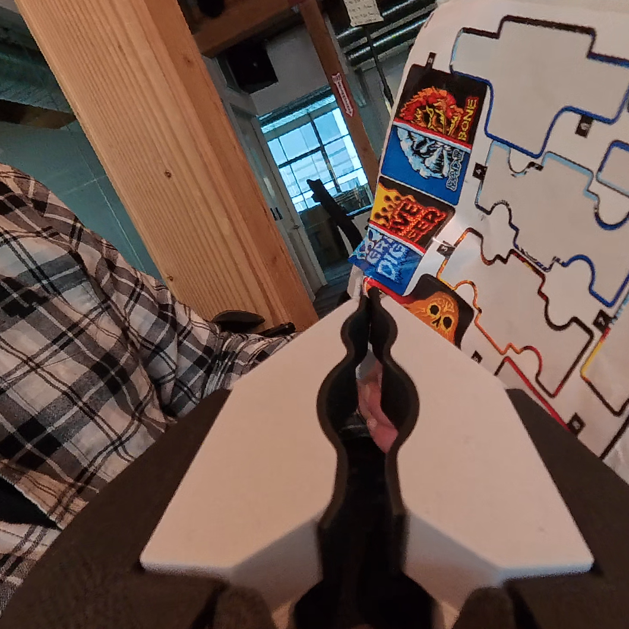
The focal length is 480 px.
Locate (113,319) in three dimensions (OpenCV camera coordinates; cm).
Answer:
(-14.2, 0.7, 36.9)

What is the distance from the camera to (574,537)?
2.42 inches

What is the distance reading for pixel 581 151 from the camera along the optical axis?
0.100m

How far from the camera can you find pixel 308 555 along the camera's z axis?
0.068 meters

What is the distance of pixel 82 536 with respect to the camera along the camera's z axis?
0.227 ft

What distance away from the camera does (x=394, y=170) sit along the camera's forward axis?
14.5 centimetres

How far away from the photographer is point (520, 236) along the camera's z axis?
0.376 ft

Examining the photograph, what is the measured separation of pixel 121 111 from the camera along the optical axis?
782mm

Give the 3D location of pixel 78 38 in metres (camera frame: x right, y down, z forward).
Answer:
(-0.330, -0.391, 0.767)

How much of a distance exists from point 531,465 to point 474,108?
0.091 m

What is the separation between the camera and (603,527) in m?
0.062

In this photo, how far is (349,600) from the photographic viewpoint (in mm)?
220

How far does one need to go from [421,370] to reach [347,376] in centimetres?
1.6

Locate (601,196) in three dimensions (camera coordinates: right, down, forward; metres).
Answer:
(0.062, -0.024, 0.097)
